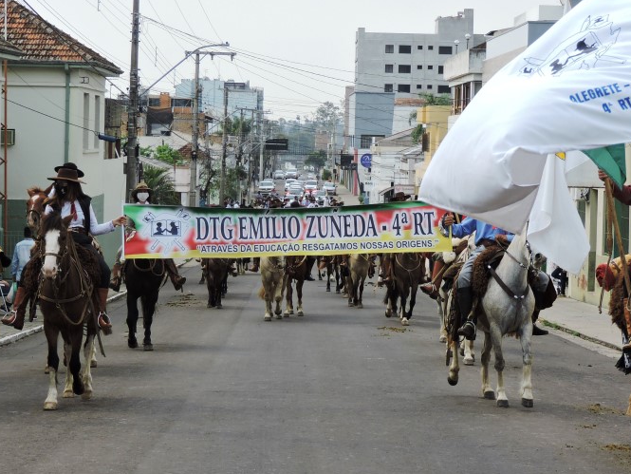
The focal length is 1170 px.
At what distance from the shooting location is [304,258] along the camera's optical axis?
1054 inches

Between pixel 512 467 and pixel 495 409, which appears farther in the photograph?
pixel 495 409

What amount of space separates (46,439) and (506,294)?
222 inches

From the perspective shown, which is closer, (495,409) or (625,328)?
(625,328)

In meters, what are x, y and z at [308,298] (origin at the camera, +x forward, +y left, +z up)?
(32.69, 0.19, -1.72)

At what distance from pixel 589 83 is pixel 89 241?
7.88 meters

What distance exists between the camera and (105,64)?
41551 millimetres

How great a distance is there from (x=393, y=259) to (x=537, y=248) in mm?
15139

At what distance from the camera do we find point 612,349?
21.6 metres

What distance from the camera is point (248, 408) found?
12.9 metres

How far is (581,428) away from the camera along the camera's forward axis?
39.4 feet

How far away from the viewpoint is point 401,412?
41.9 ft

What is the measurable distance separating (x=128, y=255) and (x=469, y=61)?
40652 mm

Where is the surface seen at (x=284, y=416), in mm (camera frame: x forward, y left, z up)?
(12391, 332, -1897)

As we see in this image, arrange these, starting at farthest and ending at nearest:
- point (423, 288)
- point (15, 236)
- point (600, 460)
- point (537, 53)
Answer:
point (15, 236) > point (423, 288) > point (600, 460) > point (537, 53)

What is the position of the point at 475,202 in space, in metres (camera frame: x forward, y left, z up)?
(7.99, -1.09, 0.23)

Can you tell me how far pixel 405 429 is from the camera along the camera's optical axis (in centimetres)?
1164

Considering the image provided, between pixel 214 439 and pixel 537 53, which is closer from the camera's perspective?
pixel 537 53

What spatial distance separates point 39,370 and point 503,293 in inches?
262

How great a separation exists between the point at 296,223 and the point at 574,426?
11.5 meters

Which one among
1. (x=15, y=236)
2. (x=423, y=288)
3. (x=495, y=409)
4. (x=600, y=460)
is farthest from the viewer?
(x=15, y=236)

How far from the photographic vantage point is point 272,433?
1130 cm

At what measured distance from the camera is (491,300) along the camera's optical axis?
1381cm
